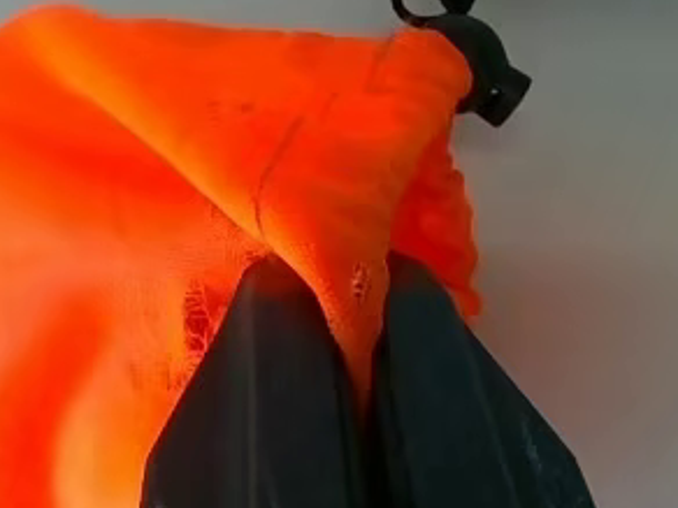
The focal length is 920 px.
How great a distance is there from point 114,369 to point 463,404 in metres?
0.064

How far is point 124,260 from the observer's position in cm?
11.8

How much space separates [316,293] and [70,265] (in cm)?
5.8

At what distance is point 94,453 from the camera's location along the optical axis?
0.412 feet

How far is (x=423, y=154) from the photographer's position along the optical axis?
4.07 inches

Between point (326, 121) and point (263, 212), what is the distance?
1.8 centimetres

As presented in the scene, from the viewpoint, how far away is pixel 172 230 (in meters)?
0.114

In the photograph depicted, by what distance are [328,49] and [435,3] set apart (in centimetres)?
9.3

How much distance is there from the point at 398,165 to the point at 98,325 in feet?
0.165

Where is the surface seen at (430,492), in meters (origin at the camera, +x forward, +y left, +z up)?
(0.065, -0.006, -0.017)

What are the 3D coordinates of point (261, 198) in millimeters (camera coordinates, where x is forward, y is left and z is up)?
(89, 8, 5)

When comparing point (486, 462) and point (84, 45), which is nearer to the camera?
point (486, 462)

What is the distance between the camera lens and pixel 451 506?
0.065 m

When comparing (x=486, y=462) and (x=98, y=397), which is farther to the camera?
(x=98, y=397)

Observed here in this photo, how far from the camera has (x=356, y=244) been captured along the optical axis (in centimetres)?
8.3

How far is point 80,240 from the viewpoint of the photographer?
124 millimetres

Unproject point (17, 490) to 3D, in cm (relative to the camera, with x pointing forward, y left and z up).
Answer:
(13.8, 4.9, -3.6)

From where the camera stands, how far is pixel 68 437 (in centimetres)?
13.0

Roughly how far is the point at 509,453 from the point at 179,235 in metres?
0.057

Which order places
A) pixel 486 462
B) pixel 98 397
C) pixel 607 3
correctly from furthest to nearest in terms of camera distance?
1. pixel 607 3
2. pixel 98 397
3. pixel 486 462

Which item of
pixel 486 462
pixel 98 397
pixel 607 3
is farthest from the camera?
pixel 607 3

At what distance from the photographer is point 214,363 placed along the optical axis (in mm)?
75

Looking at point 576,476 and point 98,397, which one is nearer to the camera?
point 576,476
